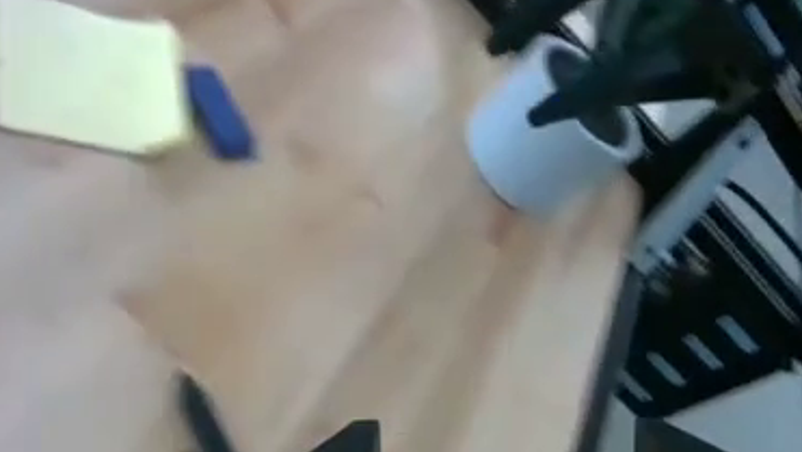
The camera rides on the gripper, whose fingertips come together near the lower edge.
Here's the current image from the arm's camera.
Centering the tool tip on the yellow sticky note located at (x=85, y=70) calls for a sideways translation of 17 centimetres left.
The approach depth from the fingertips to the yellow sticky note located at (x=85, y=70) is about 22 centimetres.
